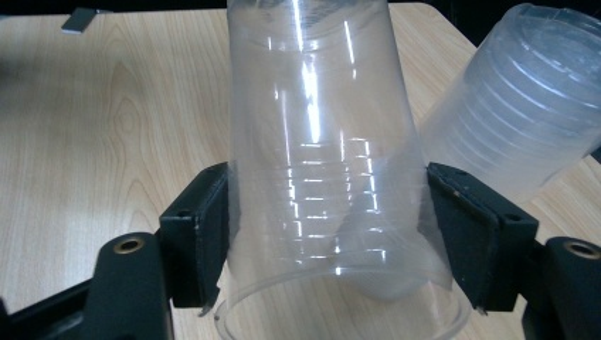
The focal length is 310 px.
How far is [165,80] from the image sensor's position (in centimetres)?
31.7

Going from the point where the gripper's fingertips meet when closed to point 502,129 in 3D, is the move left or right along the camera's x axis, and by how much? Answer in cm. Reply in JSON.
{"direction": "right", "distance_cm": 5.8}

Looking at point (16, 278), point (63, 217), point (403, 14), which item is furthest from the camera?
point (403, 14)

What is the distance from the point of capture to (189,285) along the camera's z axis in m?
0.068

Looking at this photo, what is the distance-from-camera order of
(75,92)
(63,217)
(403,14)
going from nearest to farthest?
(63,217)
(75,92)
(403,14)

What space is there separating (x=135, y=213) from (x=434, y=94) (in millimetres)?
346

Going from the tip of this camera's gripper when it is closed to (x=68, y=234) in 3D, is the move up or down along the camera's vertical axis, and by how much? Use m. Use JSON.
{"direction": "down", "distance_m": 0.039}

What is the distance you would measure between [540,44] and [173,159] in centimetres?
25.1

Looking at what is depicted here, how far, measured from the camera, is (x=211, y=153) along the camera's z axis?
0.898 ft

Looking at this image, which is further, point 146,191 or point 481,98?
point 146,191

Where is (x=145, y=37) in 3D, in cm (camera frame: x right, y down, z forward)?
(-17.8, -15.2, 35.2)

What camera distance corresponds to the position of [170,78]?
0.320 meters

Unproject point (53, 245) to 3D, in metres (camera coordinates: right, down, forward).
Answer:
(-0.169, 0.052, 0.209)

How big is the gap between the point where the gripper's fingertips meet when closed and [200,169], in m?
0.177

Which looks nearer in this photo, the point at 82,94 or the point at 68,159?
the point at 68,159

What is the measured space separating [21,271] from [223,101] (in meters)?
0.204

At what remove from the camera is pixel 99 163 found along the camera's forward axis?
0.822 feet

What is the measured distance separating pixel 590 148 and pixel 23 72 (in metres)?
0.417

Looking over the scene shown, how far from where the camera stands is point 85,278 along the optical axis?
201mm

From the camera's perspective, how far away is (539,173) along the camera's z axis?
108 mm

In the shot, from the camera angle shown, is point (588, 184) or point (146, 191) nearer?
point (146, 191)

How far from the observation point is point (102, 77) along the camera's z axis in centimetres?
30.6

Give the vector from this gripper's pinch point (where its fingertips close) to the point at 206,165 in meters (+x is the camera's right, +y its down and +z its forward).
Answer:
(-0.090, -0.010, 0.154)

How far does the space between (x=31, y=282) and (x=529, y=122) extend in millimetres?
276

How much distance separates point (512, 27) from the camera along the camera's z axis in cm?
9.6

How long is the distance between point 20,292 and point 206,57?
0.266m

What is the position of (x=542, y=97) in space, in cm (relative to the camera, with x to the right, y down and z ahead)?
(7.0, -2.1, 8.9)
